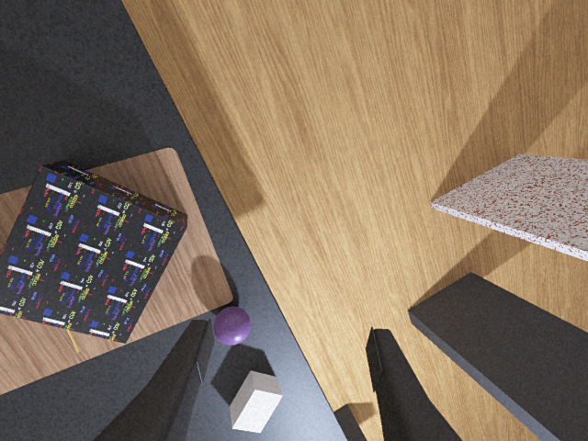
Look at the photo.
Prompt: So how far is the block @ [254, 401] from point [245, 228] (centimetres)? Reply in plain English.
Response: The 3D distance between the block @ [254, 401] and point [245, 228] comes to 69.3 centimetres.

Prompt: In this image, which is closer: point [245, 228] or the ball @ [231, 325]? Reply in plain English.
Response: Checking point [245, 228] against the ball @ [231, 325], the one with less depth is the ball @ [231, 325].

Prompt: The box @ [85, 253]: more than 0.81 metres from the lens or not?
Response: No.

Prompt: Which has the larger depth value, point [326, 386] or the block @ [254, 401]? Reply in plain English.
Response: Given point [326, 386] and the block @ [254, 401], the farther one from the lens is point [326, 386].

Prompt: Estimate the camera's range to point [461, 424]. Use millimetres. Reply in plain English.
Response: From the lens, point [461, 424] is about 1966 millimetres away.

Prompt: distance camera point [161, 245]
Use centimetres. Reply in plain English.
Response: The z-distance from the camera to point [161, 245] is 37.0 centimetres.

